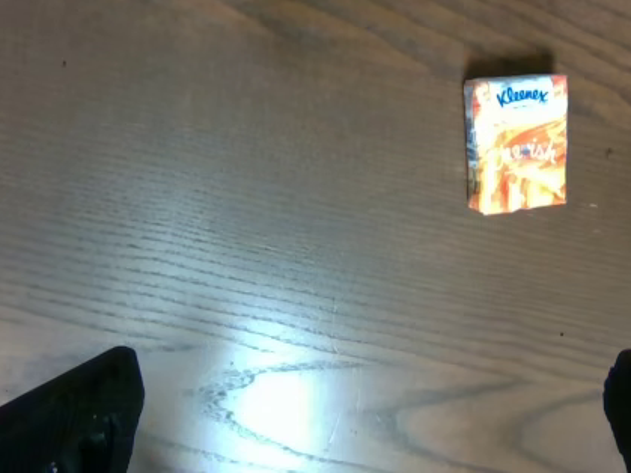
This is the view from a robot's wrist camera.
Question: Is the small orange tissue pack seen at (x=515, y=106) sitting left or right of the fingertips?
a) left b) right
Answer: b

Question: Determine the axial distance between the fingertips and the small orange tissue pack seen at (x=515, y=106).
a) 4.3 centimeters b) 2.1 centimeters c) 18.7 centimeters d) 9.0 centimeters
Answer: c

